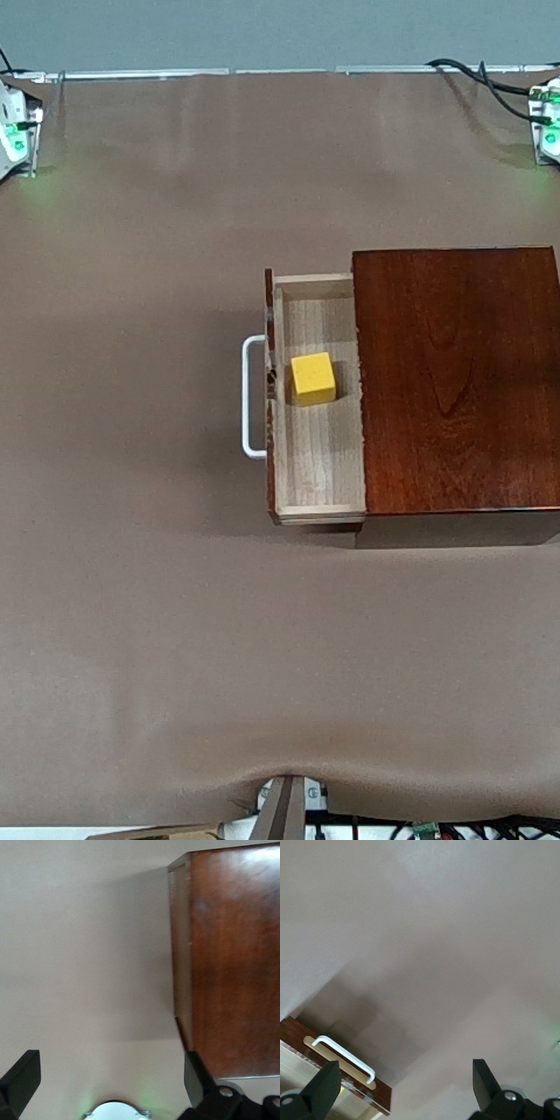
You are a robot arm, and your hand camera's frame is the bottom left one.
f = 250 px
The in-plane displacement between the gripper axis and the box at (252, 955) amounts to 18.0 cm to the right and 6.8 cm up.
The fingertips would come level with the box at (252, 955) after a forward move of 17.4 cm.
